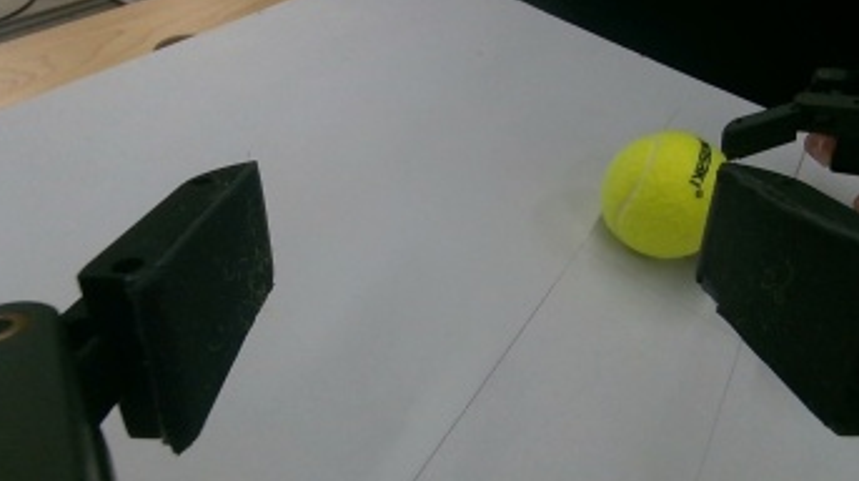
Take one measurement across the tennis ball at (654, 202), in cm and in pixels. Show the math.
Actual size ≈ 6.4 cm
Edge pixels: (639, 254), (675, 131)
Size in the image = √((675 − 639)² + (254 − 131)²) = 128 px
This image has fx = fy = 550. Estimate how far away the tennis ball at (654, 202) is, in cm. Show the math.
Distance = focal length × actual size / size in the image = 550 × 6.4 / 128 = 27.5 cm
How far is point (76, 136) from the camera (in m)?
0.293
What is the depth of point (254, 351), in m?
0.224
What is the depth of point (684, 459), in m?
0.225
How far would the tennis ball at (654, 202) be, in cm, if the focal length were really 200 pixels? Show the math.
Distance = focal length × actual size / size in the image = 200 × 6.4 / 128 = 10.0 cm
